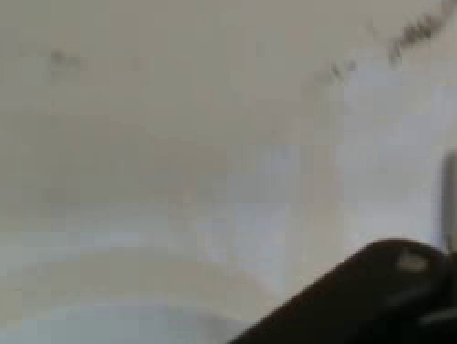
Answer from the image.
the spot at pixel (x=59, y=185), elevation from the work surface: 0 millimeters
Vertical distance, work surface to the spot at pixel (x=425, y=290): 230 millimeters
